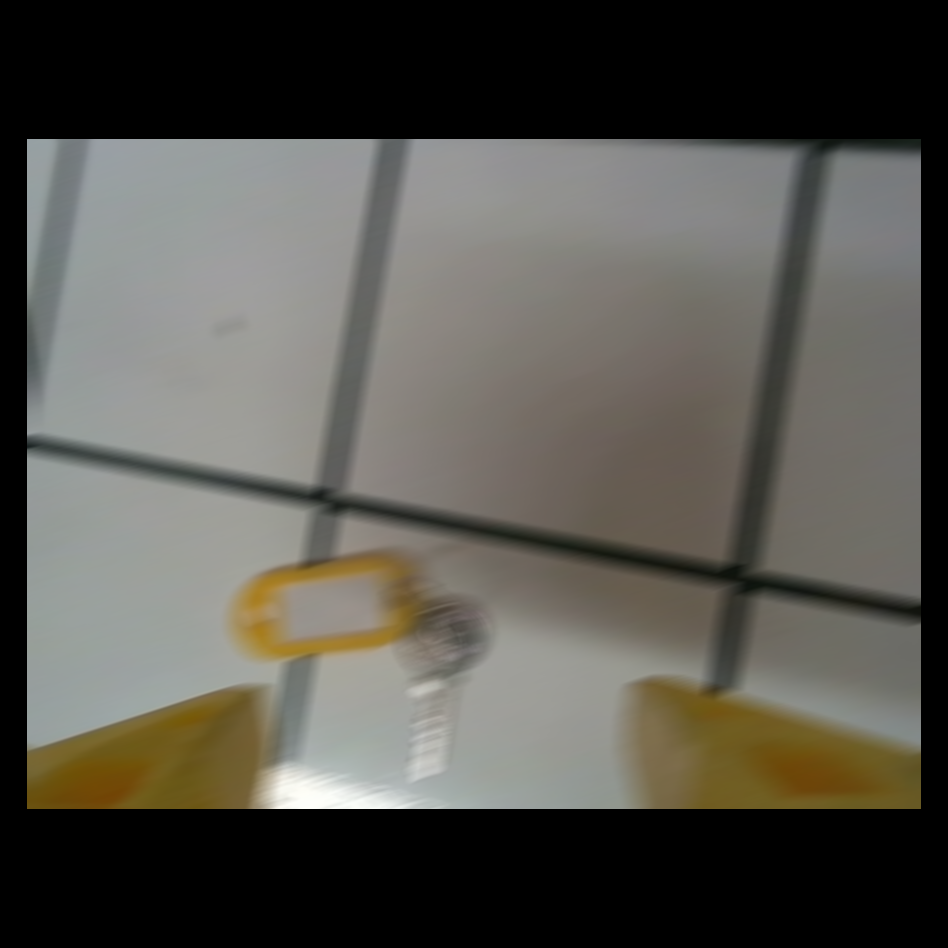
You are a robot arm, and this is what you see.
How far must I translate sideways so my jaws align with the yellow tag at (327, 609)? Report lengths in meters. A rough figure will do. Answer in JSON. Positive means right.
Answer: {"right_m": -0.03}
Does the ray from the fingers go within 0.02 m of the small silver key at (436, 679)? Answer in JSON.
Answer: {"answer": false}
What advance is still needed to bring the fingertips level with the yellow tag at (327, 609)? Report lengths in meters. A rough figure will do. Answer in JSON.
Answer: {"answer_m": 0.06}
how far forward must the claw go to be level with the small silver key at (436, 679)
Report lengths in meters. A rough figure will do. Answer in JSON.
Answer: {"answer_m": 0.05}
